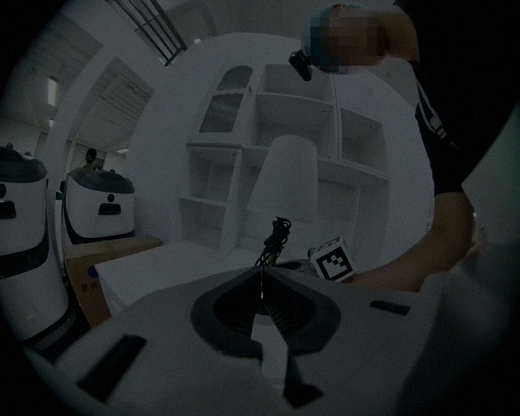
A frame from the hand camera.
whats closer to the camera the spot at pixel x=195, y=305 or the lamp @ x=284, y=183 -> the spot at pixel x=195, y=305
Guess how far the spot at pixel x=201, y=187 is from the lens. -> 68.2 centimetres
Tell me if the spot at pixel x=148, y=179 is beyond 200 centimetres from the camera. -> no
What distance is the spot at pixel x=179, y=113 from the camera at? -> 83.9 centimetres
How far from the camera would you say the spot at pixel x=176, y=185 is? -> 80.8 centimetres
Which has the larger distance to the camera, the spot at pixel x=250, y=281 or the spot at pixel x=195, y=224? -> the spot at pixel x=195, y=224
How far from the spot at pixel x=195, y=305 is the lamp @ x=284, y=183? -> 20.9 centimetres
